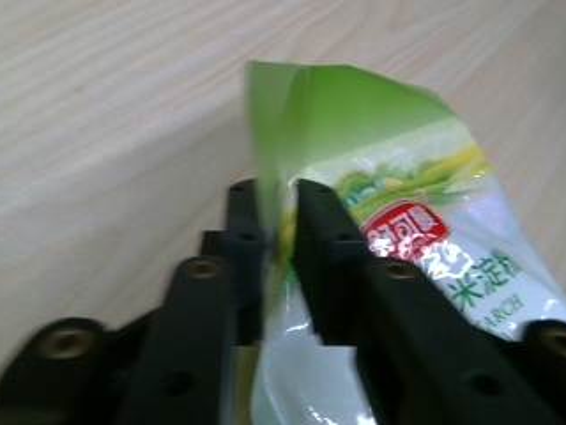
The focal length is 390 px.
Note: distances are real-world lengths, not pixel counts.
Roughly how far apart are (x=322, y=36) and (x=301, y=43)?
16 millimetres

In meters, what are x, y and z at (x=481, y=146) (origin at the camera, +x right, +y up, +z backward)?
(0.117, 0.039, -0.237)

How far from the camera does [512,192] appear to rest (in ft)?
0.772

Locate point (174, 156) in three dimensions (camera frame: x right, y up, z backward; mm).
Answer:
(-45, 23, -155)

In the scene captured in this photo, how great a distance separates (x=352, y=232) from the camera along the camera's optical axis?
0.087 m

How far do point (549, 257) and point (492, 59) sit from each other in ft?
0.451

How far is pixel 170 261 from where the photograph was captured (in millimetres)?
142

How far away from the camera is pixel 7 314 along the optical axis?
0.115 meters

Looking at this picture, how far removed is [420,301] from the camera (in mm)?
68

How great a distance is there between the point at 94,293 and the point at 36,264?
21mm

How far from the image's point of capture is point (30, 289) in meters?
0.120

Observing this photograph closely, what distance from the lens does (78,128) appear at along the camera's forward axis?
14.3 centimetres

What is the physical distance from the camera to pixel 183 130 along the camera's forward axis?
0.161 m

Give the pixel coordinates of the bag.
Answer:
(405, 220)

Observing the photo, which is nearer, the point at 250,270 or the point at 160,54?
the point at 250,270

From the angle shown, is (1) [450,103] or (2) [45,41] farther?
(1) [450,103]

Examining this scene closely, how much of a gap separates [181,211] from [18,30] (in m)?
0.099
